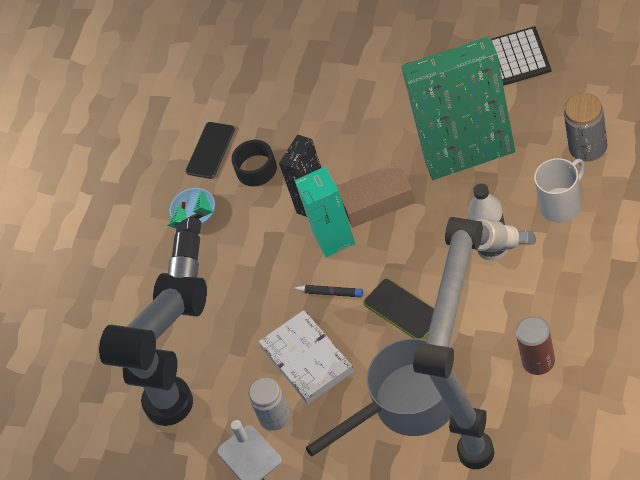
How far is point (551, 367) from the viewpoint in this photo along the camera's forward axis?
3829 mm

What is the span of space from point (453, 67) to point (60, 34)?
114.0 centimetres

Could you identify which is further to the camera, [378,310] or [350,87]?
[350,87]

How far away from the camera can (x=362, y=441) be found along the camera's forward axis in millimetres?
3828

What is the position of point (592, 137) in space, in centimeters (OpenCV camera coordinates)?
(56.5, -21.2, 402.3)

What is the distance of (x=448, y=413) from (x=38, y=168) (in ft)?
3.828

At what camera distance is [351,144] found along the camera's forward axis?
424.1 centimetres

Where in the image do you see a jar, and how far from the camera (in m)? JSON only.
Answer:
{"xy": [269, 404], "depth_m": 3.794}

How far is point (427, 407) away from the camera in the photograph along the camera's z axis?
3.838 m

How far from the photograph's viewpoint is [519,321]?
154.02 inches

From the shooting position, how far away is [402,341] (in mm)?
3830

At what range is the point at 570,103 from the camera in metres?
4.010

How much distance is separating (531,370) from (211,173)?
2.900 feet

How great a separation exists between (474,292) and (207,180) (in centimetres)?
67.7

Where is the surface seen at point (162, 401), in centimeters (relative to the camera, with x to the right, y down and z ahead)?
(-31.6, 32.4, 389.0)

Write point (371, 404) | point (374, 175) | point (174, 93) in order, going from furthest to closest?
point (174, 93)
point (374, 175)
point (371, 404)

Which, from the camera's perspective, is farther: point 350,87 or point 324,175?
point 350,87

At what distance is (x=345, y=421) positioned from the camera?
373.7 centimetres
